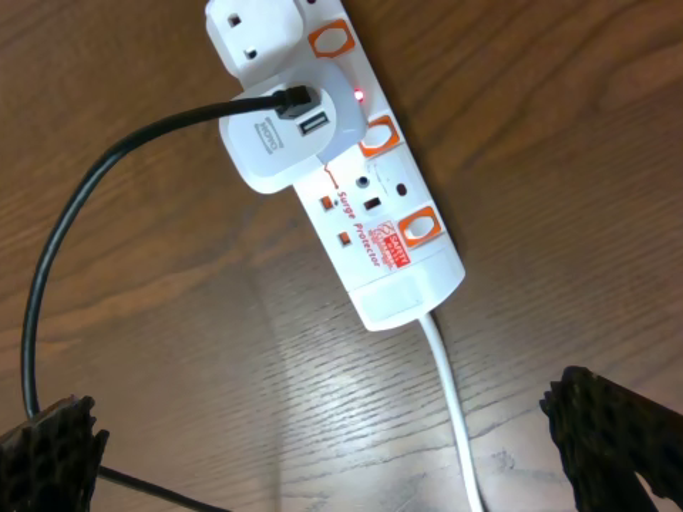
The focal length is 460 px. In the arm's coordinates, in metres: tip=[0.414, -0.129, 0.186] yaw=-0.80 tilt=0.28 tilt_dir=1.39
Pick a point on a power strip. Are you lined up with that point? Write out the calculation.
Power strip: at (363, 194)
Spot straight below the gripper: (356, 256)
Gap right in the picture ~ 0.003 m
Gap up in the picture ~ 0.035 m
Picture right, in the arm's axes = (cos(yaw), sin(yaw)) = (cos(-0.80), sin(-0.80)) = (0.697, -0.717)
Picture up, in the arm's axes = (-sin(yaw), cos(yaw)) = (0.717, 0.697)
Move = gap right * picture right + gap up * picture up = 0.003 * (0.697, -0.717) + 0.035 * (0.717, 0.697) = (0.027, 0.022) m
Goal = tip + move = (0.414, -0.129) + (0.027, 0.022) = (0.441, -0.107) m
Length of the move = sqrt(0.027**2 + 0.022**2) = 0.035 m
Lined up (within 0.02 m)? 0.035 >= 0.02, so no
